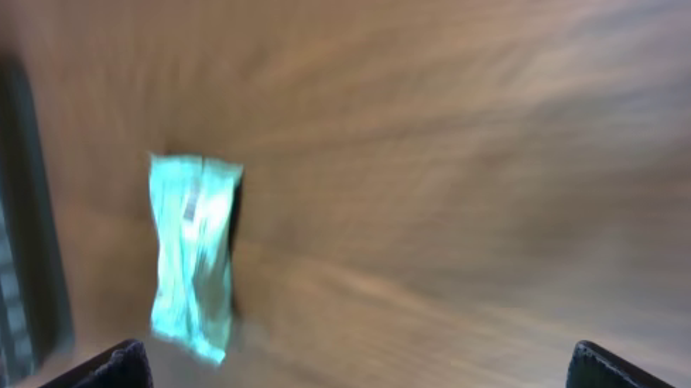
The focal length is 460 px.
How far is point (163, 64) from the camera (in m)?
0.331
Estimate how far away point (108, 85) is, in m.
0.378
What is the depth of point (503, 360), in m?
0.217
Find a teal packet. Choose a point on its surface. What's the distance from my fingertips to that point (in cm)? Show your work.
Where the fingertips would meet: pixel (355, 366), depth ≈ 9.5 cm
Teal packet: pixel (195, 181), depth ≈ 32.3 cm
Forward = object depth − fingertip depth = 32.3 − 9.5 = 22.8 cm
Right of the fingertips ≈ -11.3 cm
Down from the fingertips ≈ -4.7 cm
Distance = √(forward² + right² + down²) = √(22.8² + (-11.3)² + (-4.7)²) = 25.9 cm
